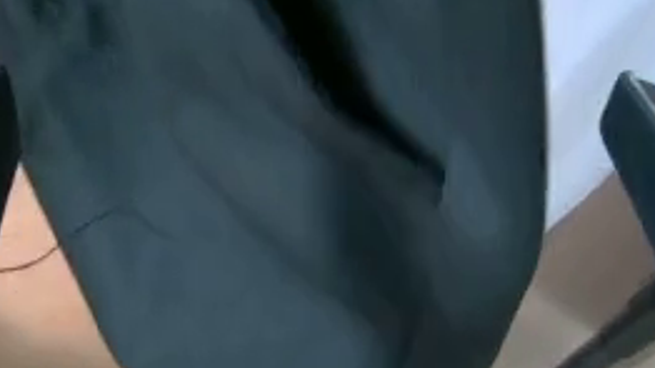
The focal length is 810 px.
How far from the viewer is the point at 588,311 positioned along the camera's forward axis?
1048mm

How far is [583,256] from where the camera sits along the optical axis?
0.979m

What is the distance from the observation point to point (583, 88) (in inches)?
28.24

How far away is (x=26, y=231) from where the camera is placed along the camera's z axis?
1253 mm

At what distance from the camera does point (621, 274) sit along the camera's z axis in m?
0.973
